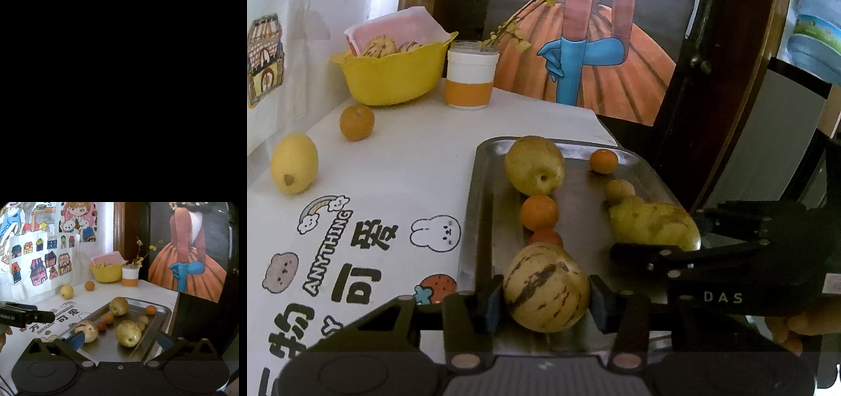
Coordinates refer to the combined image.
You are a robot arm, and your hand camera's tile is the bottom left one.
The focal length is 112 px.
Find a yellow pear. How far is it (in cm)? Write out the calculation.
Location: (129, 333)
Endpoints: (116, 328), (141, 336)
Span in the image = sqrt((141 - 116)^2 + (336 - 328)^2) = 26 px
Real span ≈ 5.0 cm
Depth = focal length * real span / span in the image = 112 * 5.0 / 26 = 21.5 cm
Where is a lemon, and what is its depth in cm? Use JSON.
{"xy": [67, 291], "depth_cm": 39.7}
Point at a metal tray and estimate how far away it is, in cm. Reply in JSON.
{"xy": [163, 321], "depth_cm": 28.7}
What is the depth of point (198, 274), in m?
0.602
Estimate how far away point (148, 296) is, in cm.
45.3
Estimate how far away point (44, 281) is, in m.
0.382
